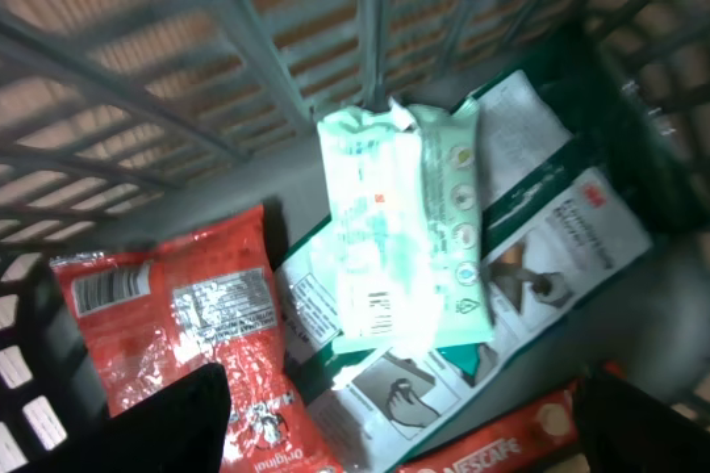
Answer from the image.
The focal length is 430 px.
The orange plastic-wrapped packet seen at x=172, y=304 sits 0.146 m from the gripper's fingertips.
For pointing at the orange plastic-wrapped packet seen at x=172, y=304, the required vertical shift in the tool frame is down.
